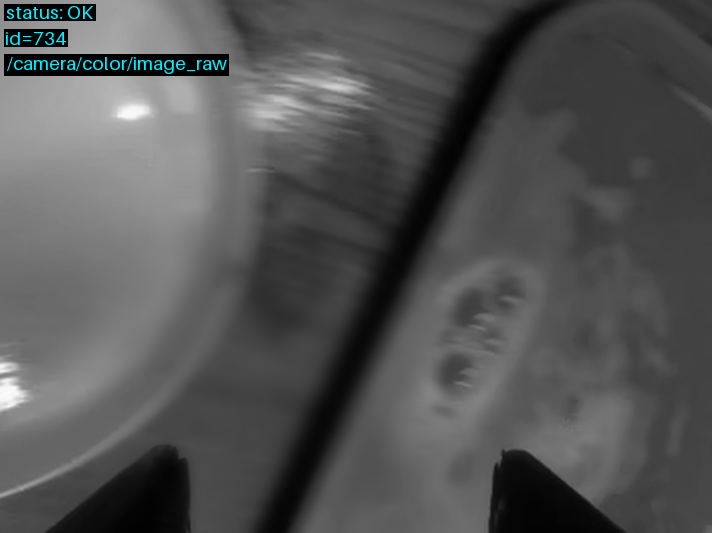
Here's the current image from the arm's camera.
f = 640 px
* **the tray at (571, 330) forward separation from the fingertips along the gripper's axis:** 14.9 centimeters
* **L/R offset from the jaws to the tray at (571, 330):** Right by 9.6 centimeters
